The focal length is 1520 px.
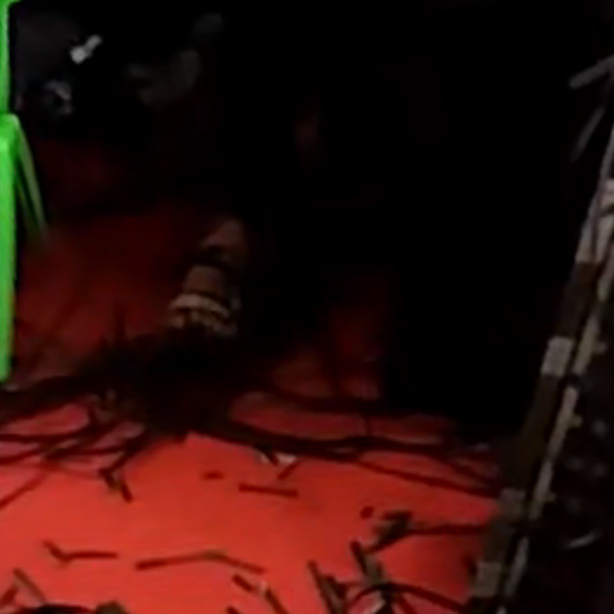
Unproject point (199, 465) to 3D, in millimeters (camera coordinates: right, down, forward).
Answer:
(-113, 167, 1587)

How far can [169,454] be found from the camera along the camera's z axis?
159.5 cm

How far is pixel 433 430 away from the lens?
1.689m

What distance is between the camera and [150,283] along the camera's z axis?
185.2 cm

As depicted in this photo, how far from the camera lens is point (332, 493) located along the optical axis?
158.4 centimetres

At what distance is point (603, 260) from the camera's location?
42.71 inches

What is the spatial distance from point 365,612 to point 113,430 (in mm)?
362

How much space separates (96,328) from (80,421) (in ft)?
0.773

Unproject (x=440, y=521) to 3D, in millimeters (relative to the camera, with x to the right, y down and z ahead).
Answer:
(135, 219, 1549)

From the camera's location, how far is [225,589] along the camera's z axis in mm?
1419

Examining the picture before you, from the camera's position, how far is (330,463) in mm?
1628

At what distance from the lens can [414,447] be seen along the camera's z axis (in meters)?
1.662

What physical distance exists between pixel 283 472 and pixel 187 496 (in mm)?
114

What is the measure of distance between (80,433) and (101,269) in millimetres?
327

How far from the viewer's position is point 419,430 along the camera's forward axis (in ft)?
5.541

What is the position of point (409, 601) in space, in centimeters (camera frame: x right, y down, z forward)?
(9.6, 27.7, 142.2)
